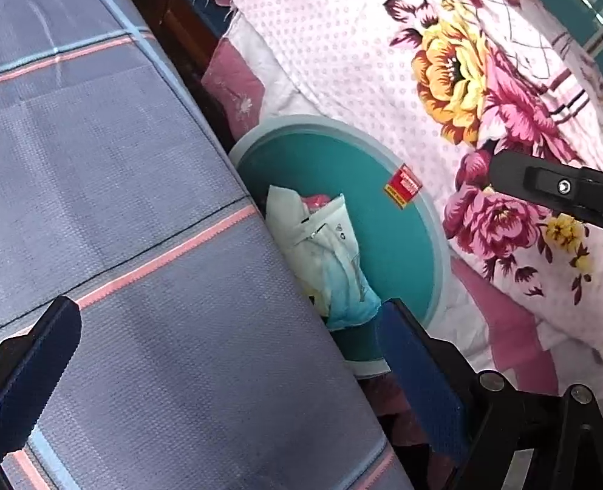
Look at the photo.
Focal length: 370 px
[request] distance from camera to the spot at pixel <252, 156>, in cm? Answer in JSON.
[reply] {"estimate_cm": 30.6}
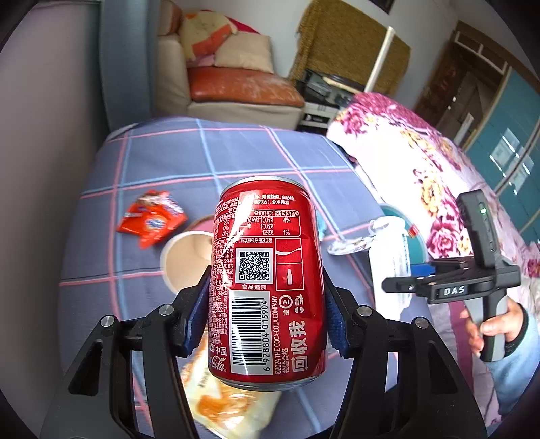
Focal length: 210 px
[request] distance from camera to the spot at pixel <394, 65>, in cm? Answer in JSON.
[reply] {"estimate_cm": 127.7}
